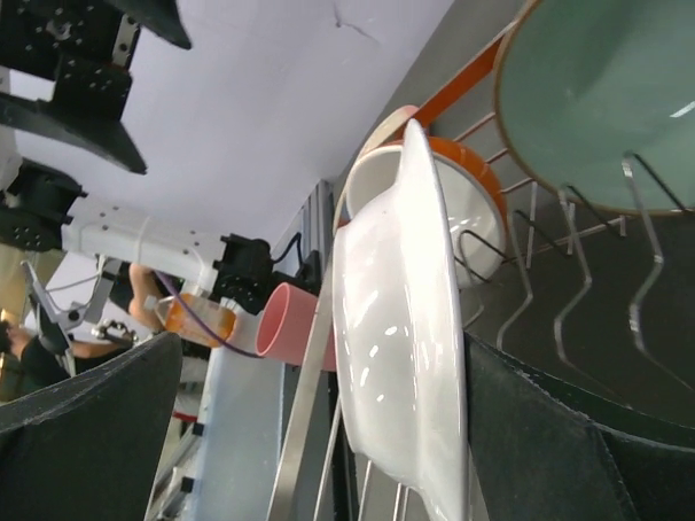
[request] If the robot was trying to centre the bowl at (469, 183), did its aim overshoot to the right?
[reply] no
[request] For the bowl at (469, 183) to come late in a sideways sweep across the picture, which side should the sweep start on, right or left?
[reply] left
